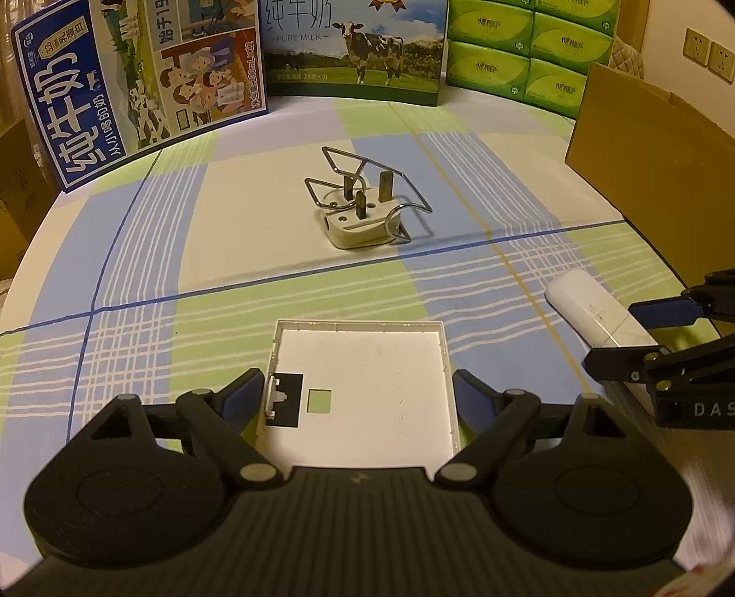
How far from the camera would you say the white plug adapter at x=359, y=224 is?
Roughly 20.8 cm
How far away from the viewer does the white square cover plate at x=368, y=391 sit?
Roughly 15.2 cm
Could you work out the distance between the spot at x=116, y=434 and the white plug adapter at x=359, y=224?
Roughly 17.3 cm
